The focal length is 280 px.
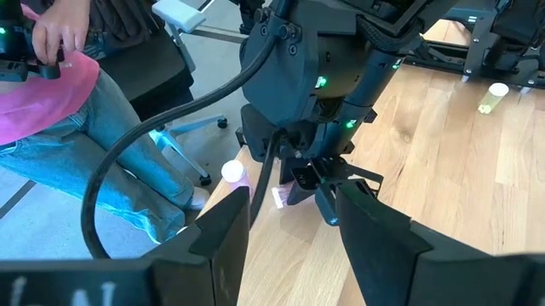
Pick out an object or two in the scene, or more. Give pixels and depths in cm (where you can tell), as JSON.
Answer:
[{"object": "pale yellow bottle", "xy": [492, 96], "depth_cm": 50.2}, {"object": "seated person", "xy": [77, 110]}]

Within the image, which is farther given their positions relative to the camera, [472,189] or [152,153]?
[152,153]

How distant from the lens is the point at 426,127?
0.55 metres

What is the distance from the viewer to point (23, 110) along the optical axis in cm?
60.7

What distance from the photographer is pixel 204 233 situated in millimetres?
66

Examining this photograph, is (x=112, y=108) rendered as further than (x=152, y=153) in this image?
No

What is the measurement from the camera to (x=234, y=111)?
1.77 m

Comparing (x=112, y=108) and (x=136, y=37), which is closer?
(x=112, y=108)

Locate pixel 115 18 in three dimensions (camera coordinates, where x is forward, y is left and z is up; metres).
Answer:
(1.146, 0.664, 0.560)

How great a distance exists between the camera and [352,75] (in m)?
0.19

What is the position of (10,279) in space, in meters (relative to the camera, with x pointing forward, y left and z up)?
(0.034, 0.033, -0.016)

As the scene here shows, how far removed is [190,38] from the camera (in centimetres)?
234.4

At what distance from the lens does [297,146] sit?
251 mm

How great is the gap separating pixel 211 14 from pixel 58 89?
2.16 m

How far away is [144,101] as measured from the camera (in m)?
1.06

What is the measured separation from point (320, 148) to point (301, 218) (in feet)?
0.38

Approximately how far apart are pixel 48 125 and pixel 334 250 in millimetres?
728

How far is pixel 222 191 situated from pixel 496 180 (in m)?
0.47
